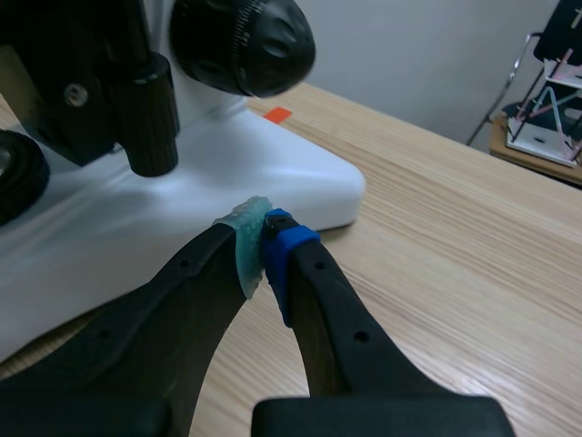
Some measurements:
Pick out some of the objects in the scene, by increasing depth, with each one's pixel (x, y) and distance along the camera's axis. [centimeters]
1. white microscope: [136, 132], 14.1 cm
2. orange tape: [277, 115], 36.5 cm
3. white rack: [536, 141], 84.5 cm

